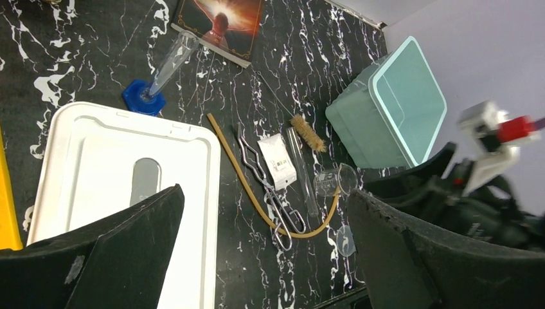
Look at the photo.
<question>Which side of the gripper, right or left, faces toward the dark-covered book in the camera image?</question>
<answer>Left</answer>
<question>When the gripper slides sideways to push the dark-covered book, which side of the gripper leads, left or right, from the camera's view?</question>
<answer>Left</answer>
